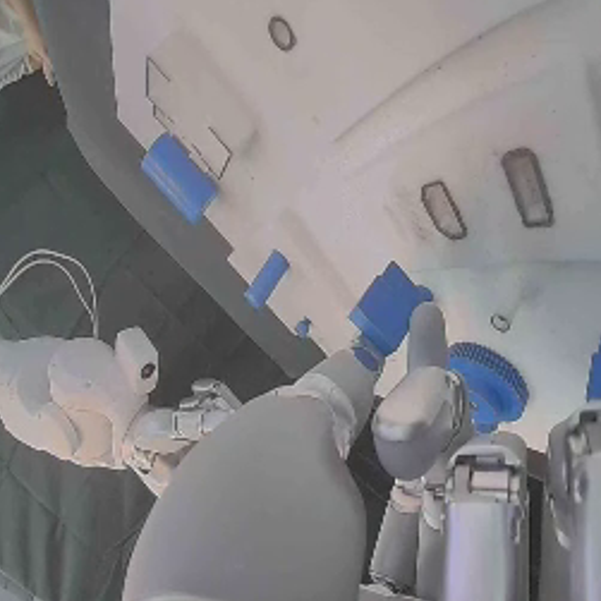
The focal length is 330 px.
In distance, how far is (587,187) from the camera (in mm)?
71

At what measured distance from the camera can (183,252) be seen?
1.916 ft

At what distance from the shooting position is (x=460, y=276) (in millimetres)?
150

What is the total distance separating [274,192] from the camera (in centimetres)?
22.2

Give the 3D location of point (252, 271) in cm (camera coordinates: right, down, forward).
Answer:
(-4.9, -2.4, 34.0)

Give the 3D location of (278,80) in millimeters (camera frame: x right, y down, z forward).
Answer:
(-12, -81, 142)

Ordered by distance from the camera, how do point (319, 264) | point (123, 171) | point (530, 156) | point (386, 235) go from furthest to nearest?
point (123, 171), point (319, 264), point (386, 235), point (530, 156)

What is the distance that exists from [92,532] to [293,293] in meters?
1.33

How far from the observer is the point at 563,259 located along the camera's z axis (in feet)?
0.30

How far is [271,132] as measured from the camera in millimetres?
178

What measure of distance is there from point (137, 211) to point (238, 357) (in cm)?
74.8

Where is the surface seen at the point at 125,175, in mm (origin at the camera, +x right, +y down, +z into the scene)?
(-279, -169, 490)

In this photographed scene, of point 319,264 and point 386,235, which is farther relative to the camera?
point 319,264

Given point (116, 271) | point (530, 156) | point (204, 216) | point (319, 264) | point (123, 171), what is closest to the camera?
point (530, 156)

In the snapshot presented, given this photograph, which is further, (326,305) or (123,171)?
(123,171)

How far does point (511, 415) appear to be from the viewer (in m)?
0.16

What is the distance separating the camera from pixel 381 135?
12.9cm

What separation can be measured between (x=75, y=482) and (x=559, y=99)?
57.56 inches

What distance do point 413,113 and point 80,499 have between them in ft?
4.72

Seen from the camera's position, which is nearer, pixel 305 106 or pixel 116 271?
pixel 305 106

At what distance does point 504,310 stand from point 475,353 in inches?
1.81

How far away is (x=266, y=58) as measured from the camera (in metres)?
0.14

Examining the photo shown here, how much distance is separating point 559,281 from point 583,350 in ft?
0.12
